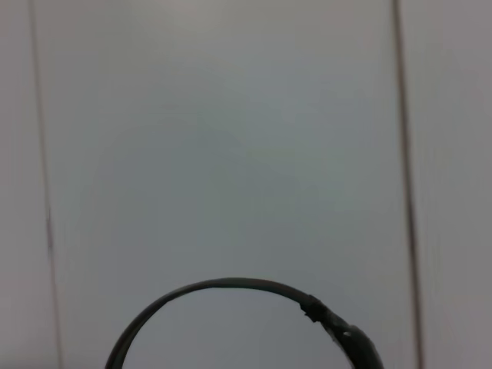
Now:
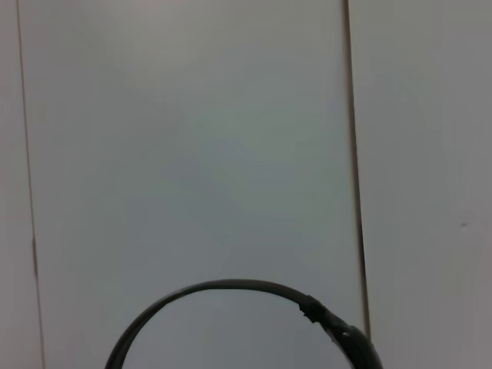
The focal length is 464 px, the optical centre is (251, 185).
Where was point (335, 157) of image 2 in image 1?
[378, 134]
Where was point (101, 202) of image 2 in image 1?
[116, 181]
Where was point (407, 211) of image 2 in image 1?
[459, 193]
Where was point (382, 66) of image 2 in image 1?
[435, 33]
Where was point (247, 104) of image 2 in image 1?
[281, 75]
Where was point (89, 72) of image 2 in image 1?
[106, 41]
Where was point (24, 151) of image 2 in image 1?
[34, 125]
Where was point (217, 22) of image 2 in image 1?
out of view
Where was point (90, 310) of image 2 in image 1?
[103, 295]
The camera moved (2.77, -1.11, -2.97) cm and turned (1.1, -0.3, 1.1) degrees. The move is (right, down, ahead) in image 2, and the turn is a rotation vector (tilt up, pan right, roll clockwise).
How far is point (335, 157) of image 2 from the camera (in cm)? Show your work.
Same point in image 1: (378, 134)
Lens distortion: small
Corrected for the turn = (378, 134) rotated by (-1.1, 0.3, -1.1) degrees = (379, 140)
Parallax in x = 379 − 335 = 44 px
Pixels from centre = 379 − 251 = 128 px
Depth = (focal length × move right − pixels from centre × move ahead) / parallax = (464 × 2.77 − 128 × (-2.97)) / 44 = (1285.28 − (-380.16)) / 44 = 1665.44 / 44 = 37.9 cm
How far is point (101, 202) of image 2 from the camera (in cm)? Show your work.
Same point in image 1: (116, 181)
Lens distortion: small
Corrected for the turn = (116, 181) rotated by (-1.1, 0.3, -1.1) degrees = (119, 192)
Parallax in x = 119 − 101 = 18 px
Pixels from centre = 119 − 251 = -132 px
Depth = (focal length × move right − pixels from centre × move ahead) / parallax = (464 × 2.77 − (-132) × (-2.97)) / 18 = (1285.28 − 392.04) / 18 = 893.24 / 18 = 49.6 cm
